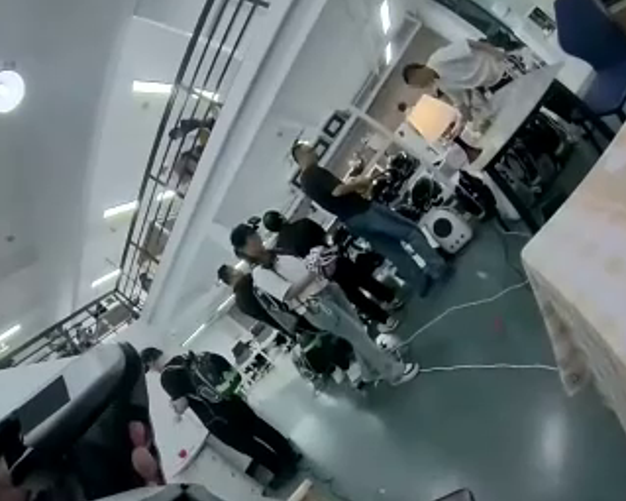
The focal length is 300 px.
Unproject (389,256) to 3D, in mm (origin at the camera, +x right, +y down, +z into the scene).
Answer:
(728, 43, 3058)

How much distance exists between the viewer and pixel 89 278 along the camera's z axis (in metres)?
5.11

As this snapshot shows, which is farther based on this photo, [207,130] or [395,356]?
[207,130]

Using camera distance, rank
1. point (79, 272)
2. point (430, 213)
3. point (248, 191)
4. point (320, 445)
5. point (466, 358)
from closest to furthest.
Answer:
point (466, 358), point (320, 445), point (430, 213), point (248, 191), point (79, 272)

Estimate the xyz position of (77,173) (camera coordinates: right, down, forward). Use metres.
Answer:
(-3.647, -1.540, 3.995)

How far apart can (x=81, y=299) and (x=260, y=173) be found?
4.69 meters

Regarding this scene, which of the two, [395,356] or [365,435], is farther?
[395,356]

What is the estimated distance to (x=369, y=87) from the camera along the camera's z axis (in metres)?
5.17

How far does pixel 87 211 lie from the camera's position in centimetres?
440.1

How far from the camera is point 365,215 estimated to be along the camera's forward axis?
290.6 cm

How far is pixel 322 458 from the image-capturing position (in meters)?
2.00

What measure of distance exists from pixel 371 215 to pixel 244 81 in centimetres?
182.9

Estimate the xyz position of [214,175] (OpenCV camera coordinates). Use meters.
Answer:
(-1.099, -0.926, 3.516)

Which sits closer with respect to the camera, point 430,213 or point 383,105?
point 430,213

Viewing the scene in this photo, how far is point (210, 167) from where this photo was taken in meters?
3.41

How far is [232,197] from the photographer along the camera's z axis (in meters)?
3.79

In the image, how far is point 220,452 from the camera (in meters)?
2.14

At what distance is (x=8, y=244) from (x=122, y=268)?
2.12m

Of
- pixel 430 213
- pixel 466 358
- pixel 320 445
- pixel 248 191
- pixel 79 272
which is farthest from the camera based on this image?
pixel 79 272

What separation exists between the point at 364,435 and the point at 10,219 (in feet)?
18.38

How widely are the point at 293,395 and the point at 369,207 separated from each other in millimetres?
2518

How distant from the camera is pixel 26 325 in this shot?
413.3 centimetres

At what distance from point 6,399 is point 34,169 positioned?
11.903 feet
